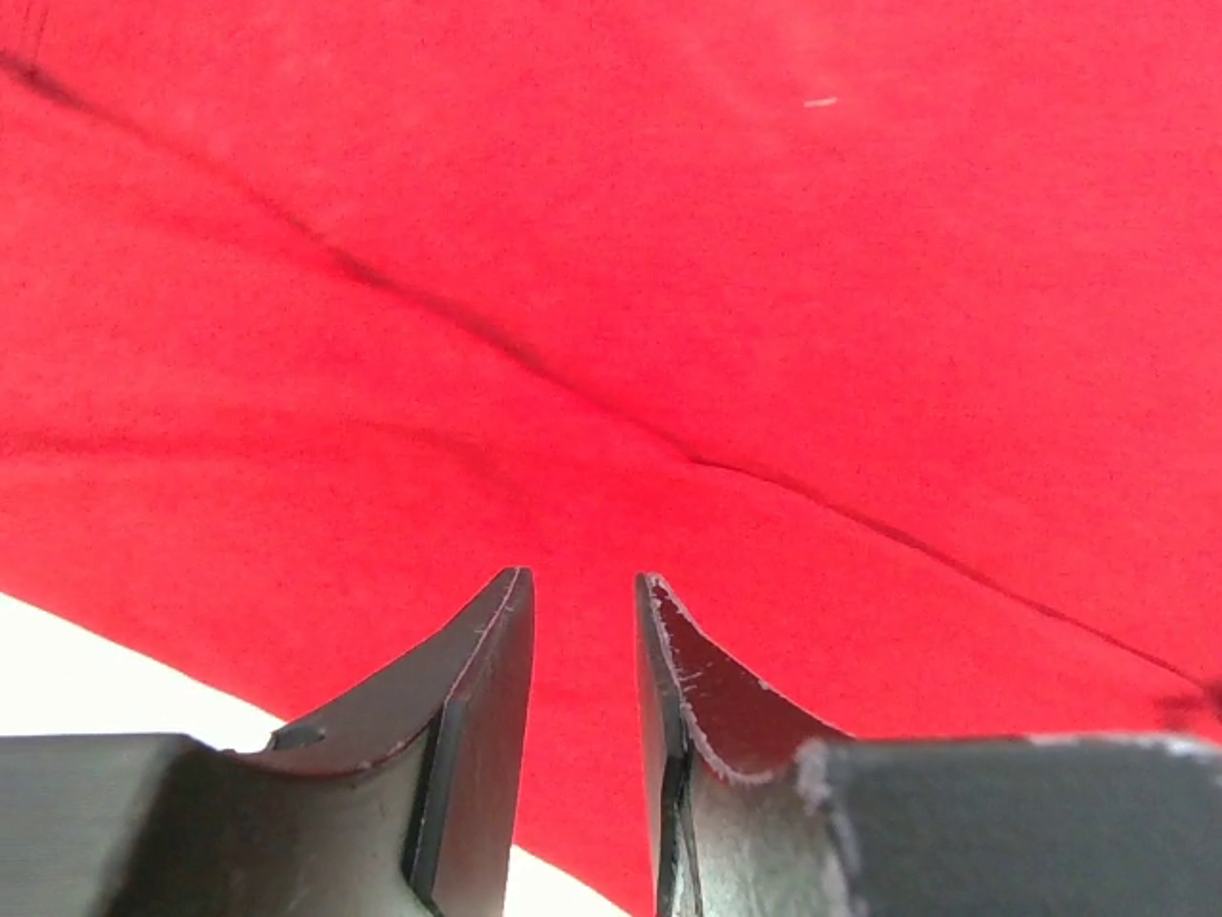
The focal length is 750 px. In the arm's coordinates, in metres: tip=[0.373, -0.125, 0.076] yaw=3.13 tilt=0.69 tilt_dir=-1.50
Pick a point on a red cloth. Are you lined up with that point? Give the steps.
Red cloth: at (808, 310)
Where the gripper would land if lowered straight down: (606, 518)
Offset right in the picture ≈ 0.053 m
Offset up in the picture ≈ 0.057 m
Picture right, in the arm's axes = (cos(yaw), sin(yaw)) = (cos(3.13), sin(3.13)) = (-1.000, 0.012)
Picture up, in the arm's axes = (-sin(yaw), cos(yaw)) = (-0.012, -1.000)
Move = offset right × picture right + offset up × picture up = 0.053 × (-1.000, 0.012) + 0.057 × (-0.012, -1.000) = (-0.054, -0.056) m
Target = tip + move = (0.373, -0.125) + (-0.054, -0.056) = (0.319, -0.181) m
Length of the move = √((-0.054)² + (-0.056)²) = 0.078 m
Lined up (within 0.02 m)? 0.078 ≥ 0.02, so no
